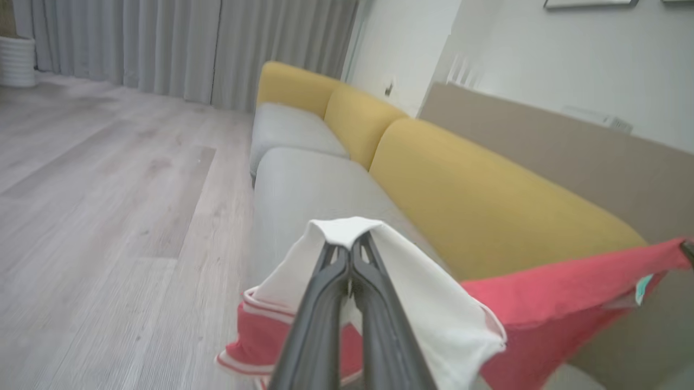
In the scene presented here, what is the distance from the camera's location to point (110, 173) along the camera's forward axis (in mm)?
1329

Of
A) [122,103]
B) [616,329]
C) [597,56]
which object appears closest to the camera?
[616,329]

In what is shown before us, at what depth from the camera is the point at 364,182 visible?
1243 mm

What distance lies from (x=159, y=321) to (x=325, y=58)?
3239mm

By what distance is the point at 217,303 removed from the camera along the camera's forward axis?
0.892m

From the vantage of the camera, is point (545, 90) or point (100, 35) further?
point (100, 35)

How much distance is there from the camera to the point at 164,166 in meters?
1.548

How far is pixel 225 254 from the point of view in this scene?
43.15 inches

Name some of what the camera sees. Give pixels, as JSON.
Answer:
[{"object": "garment", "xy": [429, 314]}]

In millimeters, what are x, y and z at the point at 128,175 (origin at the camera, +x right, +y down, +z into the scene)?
(-1147, -163, 1364)

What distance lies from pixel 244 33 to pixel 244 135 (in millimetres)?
1274

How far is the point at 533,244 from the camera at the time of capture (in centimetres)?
66.7

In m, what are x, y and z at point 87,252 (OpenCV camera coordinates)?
(-0.913, 0.161, 0.895)

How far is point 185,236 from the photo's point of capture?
1115mm

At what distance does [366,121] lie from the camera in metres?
1.644

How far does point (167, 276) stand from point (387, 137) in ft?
3.851

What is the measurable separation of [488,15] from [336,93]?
123.7 cm

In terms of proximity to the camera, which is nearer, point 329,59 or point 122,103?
point 122,103
